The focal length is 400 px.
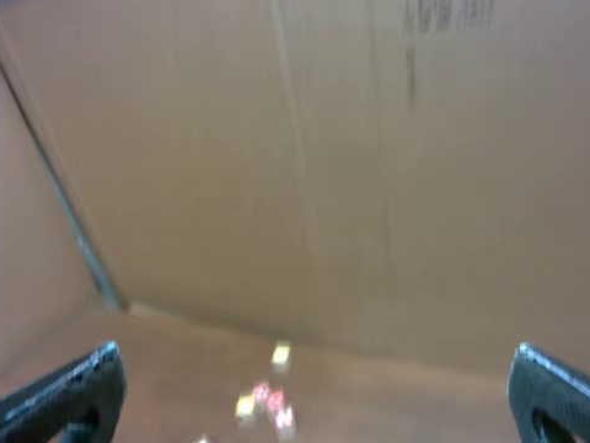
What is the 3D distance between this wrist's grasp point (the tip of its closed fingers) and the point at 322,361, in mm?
783

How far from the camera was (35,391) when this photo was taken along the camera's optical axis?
0.07 m

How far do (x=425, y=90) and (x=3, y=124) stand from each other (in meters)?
0.95

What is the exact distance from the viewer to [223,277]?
0.92 metres

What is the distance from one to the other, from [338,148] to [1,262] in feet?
2.81

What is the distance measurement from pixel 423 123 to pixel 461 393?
48.8 cm

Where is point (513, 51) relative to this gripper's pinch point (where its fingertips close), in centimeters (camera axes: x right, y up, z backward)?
(26.1, 24.2, -37.3)

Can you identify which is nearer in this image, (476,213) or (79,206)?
(476,213)

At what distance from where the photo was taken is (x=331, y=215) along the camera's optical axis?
27.70 inches

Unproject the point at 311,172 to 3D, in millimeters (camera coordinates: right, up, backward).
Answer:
(29, 82, -676)

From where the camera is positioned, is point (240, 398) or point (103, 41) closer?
point (103, 41)

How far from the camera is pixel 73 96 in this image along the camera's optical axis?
0.83 m

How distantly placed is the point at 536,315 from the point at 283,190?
18.70 inches

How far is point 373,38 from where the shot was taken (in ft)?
1.73

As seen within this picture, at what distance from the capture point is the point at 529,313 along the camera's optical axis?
635mm

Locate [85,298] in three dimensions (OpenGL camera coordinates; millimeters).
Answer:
(-598, -220, -1168)

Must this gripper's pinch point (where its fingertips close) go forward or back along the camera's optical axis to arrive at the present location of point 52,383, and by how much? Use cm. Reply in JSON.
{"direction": "back", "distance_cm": 2.1}

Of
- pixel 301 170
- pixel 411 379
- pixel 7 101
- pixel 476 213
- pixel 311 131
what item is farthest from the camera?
pixel 7 101

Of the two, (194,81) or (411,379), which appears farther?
(411,379)

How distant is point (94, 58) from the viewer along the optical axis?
2.478ft

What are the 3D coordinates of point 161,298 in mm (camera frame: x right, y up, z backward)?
(-352, -204, -1078)

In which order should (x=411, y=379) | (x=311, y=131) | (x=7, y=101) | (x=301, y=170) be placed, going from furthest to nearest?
1. (x=7, y=101)
2. (x=411, y=379)
3. (x=301, y=170)
4. (x=311, y=131)

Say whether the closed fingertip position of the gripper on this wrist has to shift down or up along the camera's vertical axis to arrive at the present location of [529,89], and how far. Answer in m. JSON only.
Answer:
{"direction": "up", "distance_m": 0.200}

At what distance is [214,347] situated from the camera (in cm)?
93.0

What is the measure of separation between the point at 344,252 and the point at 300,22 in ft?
1.27

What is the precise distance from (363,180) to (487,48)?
254 millimetres

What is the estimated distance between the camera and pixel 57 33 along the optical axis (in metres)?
0.77
